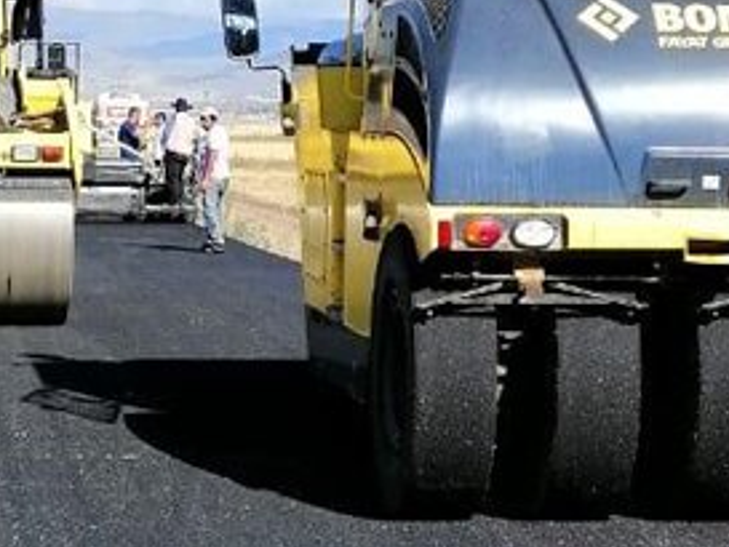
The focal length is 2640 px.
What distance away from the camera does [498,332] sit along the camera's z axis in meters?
9.34

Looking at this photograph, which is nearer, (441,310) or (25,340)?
(441,310)

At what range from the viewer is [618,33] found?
9336 millimetres

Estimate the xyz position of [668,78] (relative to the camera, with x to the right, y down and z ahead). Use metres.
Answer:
(1.05, -0.68, 9.25)

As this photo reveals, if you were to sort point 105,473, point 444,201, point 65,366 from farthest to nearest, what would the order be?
1. point 65,366
2. point 105,473
3. point 444,201

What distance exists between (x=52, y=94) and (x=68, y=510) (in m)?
9.83

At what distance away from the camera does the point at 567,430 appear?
9.28 metres

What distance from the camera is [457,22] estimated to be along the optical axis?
9.32 meters

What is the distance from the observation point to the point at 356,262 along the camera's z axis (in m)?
10.9

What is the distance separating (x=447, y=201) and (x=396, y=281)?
70 cm

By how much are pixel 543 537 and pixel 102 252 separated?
62.7 ft

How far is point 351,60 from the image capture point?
11.4 meters

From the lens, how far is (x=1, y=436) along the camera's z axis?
12006 mm

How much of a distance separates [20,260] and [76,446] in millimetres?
6389

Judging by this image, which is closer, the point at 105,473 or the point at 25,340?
the point at 105,473

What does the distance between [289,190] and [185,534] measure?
50.9 meters

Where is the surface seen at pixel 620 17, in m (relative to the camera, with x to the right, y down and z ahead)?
(0.90, -0.90, 9.37)

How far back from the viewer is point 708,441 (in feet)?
30.9

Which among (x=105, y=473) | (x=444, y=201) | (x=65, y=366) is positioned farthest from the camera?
(x=65, y=366)

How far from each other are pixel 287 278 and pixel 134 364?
8.24 m

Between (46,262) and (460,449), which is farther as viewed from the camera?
(46,262)

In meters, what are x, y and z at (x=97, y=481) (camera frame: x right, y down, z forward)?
(-1.08, 0.84, 10.59)

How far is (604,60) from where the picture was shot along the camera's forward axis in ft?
30.4
